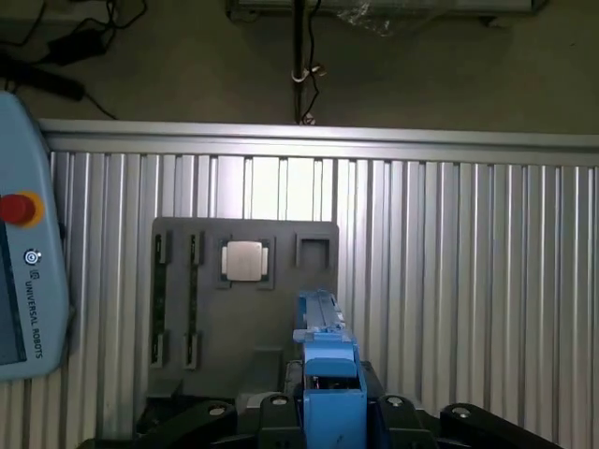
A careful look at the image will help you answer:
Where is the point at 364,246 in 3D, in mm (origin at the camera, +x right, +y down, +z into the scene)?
(74, 20, 413)

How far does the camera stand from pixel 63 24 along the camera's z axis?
1.241 m

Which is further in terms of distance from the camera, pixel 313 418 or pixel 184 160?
pixel 184 160

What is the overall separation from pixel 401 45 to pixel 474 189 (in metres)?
1.038

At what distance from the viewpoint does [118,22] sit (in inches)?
49.05

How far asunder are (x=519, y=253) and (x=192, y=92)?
1.137m

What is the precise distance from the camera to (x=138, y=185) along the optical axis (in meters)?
0.409

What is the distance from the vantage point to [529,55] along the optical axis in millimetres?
1285

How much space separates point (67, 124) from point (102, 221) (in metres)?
0.115

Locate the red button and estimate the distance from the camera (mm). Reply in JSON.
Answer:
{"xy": [17, 207], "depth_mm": 349}

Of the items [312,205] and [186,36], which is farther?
[186,36]

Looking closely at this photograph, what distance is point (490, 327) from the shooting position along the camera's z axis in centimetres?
41.6

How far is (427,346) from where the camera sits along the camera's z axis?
0.411 m

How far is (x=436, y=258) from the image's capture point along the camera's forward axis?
41.7 cm

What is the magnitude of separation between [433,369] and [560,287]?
0.174 meters

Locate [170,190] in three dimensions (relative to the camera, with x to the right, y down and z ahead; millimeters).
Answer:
(-143, -43, 410)

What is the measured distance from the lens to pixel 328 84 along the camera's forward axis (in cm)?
124.5

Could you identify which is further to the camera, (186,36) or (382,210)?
(186,36)
